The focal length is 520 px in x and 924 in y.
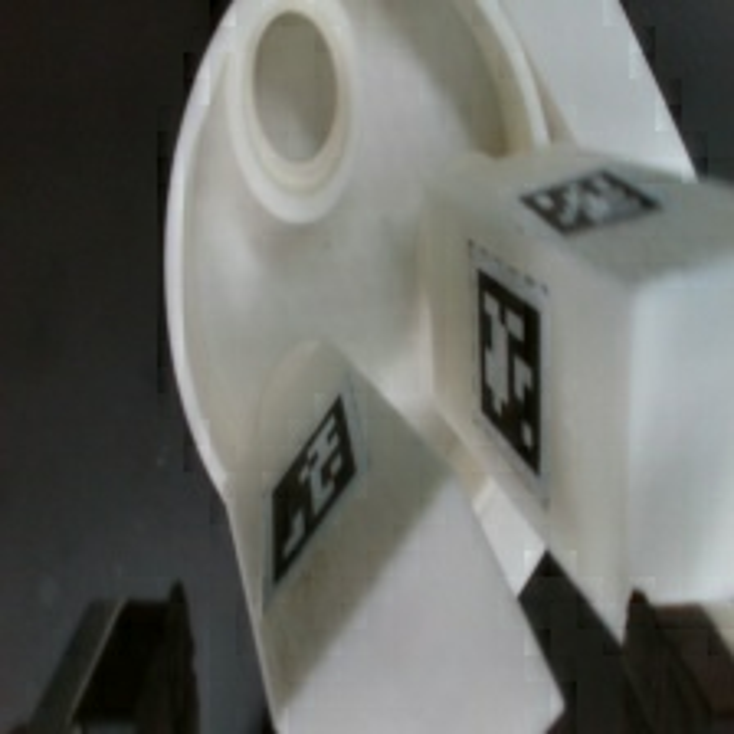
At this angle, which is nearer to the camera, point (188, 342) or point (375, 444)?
point (375, 444)

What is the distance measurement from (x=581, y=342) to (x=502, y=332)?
0.074 feet

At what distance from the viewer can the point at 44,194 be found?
146 millimetres

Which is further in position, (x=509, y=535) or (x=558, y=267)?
(x=509, y=535)

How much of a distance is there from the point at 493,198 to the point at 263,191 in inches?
2.12

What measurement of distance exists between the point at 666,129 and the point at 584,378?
7.2 cm

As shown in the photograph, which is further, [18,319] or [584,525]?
[18,319]

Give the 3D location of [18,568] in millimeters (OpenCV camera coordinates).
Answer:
(-115, 38, 168)

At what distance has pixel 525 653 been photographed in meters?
0.08

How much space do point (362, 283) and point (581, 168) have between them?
0.210 feet

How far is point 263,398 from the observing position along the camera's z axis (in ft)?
0.49

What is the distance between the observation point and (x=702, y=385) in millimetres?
80

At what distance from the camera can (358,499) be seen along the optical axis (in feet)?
0.29

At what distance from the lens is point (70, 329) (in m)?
0.15

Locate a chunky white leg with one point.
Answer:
(558, 345)

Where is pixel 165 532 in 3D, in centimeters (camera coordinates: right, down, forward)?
(-6.9, 3.2, 17.3)

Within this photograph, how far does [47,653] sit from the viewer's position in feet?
0.58

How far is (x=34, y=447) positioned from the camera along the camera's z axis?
0.16 metres
